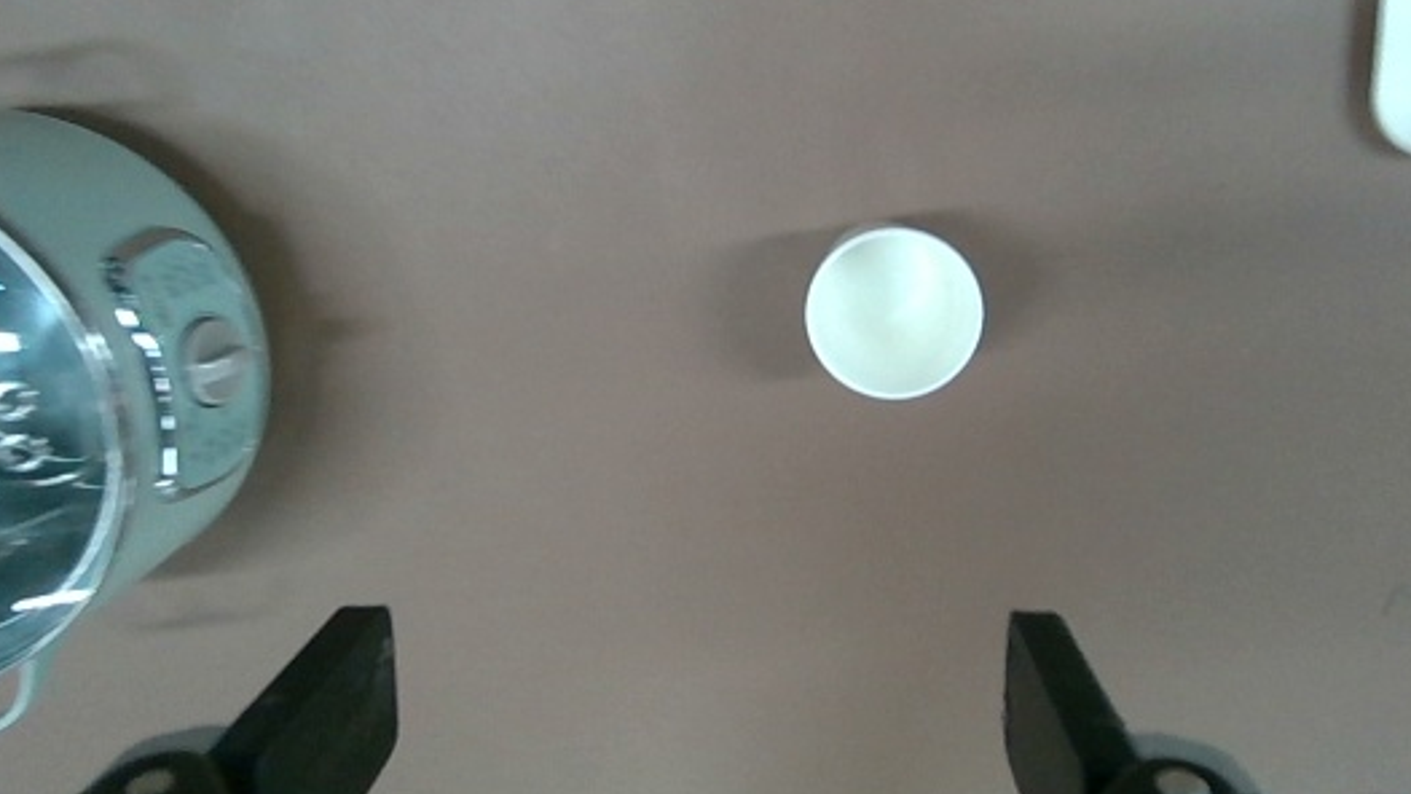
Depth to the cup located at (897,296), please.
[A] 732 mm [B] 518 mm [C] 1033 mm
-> B
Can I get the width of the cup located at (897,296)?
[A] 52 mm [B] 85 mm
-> B
